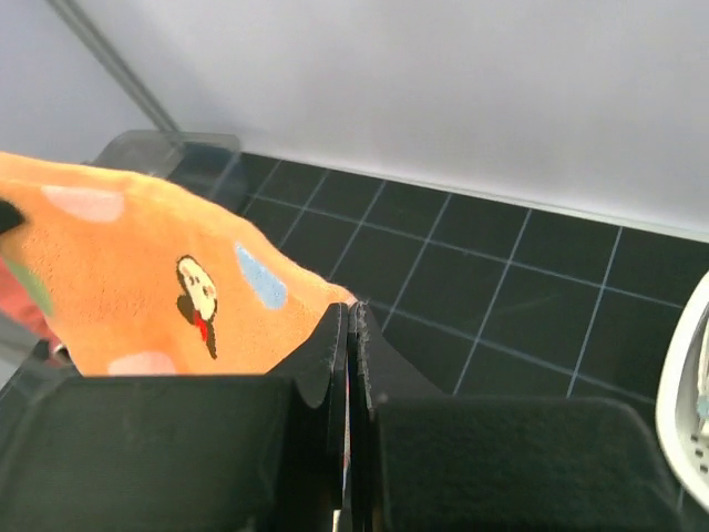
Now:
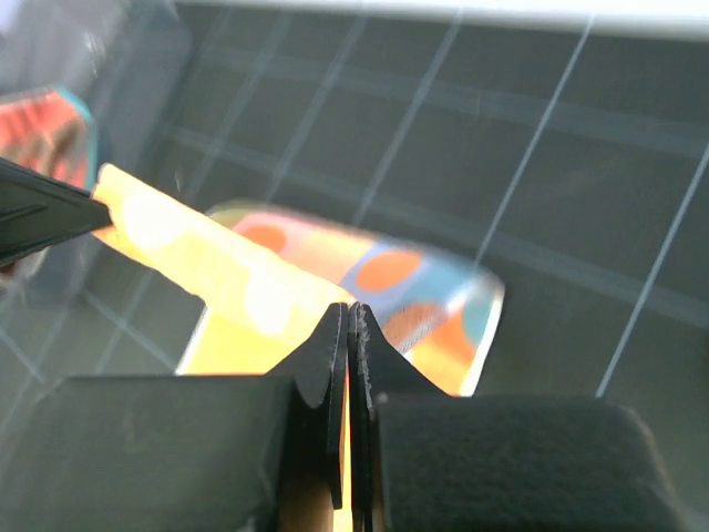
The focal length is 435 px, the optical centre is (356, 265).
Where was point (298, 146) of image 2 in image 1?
[338, 270]
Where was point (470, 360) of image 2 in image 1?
hidden
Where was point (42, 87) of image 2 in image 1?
hidden
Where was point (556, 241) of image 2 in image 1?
[521, 340]
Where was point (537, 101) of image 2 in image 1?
[502, 253]
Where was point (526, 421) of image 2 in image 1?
on the gripper
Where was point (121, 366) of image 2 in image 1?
hidden
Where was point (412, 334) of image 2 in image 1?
hidden
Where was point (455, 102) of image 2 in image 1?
[450, 249]
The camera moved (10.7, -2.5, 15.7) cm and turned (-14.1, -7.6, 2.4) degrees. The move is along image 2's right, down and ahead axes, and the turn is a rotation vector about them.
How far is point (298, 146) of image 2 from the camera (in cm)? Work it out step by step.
Same point in image 1: (338, 270)
Lens distortion: small
With the camera's turn undone = (338, 270) rotated by (14.1, 7.6, -2.4) degrees = (394, 160)
Disparity in x = 394 - 298 = 96 px
Pixels from centre = 394 - 356 = 38 px
Depth = (focal length * move right - pixels from centre * move ahead) / disparity = (435 * 10.7 - 38 * 15.7) / 96 = (4654.5 - 596.6) / 96 = 4057.9 / 96 = 42.3 cm
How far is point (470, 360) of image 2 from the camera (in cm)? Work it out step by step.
Same point in image 1: hidden, so can't triangulate
Depth ~ 29.7 cm
